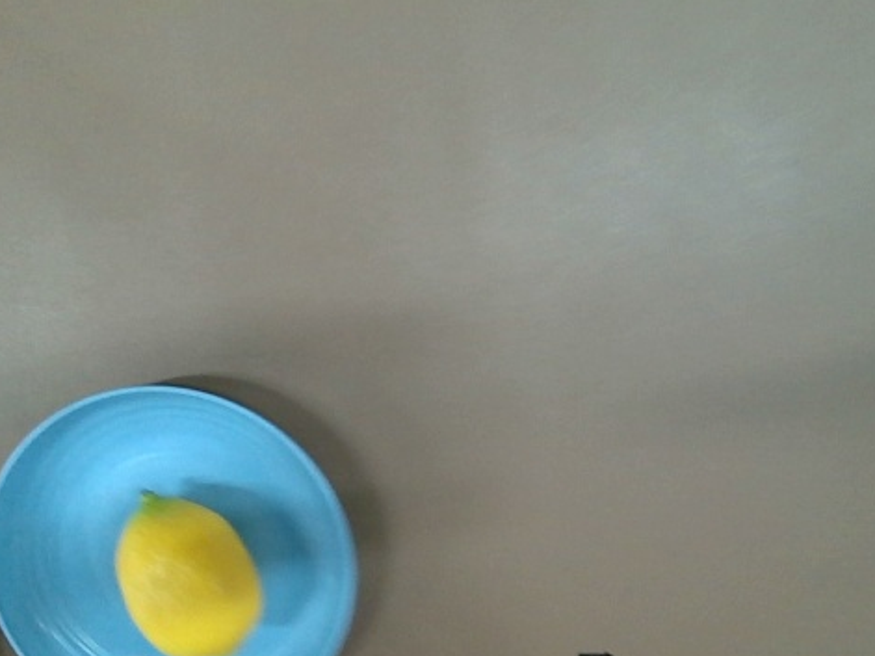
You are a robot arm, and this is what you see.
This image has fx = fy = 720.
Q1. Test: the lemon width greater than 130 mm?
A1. Nope.

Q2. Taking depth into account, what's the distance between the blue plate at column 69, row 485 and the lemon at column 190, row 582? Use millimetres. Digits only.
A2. 101

